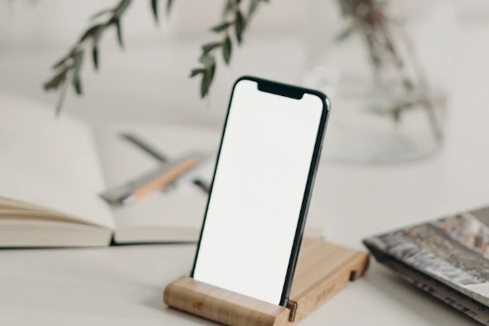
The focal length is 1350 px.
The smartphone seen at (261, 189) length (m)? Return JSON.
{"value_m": 0.132}
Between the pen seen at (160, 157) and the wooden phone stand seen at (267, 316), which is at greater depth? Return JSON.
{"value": "pen"}
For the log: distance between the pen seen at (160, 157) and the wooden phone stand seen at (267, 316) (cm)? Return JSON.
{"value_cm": 29.5}
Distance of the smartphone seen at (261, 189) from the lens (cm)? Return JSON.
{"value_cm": 83.4}
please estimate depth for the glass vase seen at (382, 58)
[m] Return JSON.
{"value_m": 1.180}
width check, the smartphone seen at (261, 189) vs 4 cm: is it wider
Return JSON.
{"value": true}
